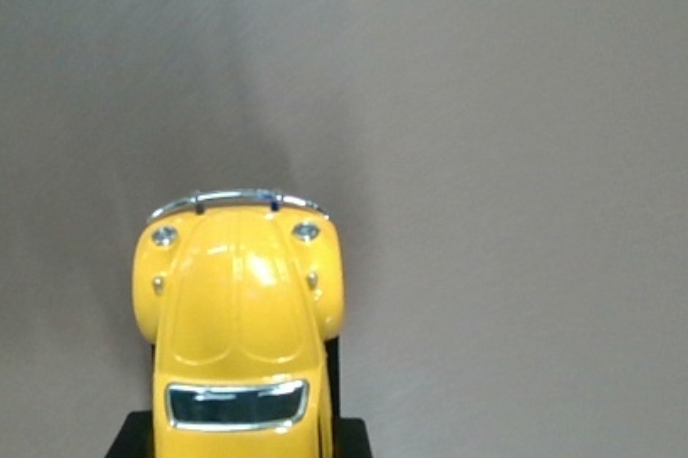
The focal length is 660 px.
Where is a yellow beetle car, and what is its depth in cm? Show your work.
Pixel: (238, 290)
Endpoints: (154, 407), (331, 407)
Apparent size = 331 - 154 = 177 px
Real size ≈ 3.8 cm
Depth = focal length · real size / apparent size = 660 · 3.8 / 177 = 14.2 cm
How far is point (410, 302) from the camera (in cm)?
19.6
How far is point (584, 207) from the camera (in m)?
0.198
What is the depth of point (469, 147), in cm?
19.3
